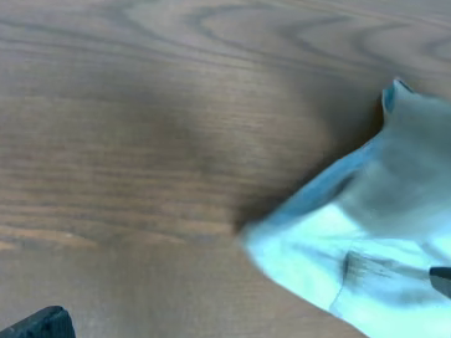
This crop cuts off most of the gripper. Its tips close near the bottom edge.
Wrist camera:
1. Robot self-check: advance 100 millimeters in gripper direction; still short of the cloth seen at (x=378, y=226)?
yes
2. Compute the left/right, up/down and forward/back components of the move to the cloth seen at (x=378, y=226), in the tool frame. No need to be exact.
right 10 centimeters, down 12 centimeters, forward 24 centimeters
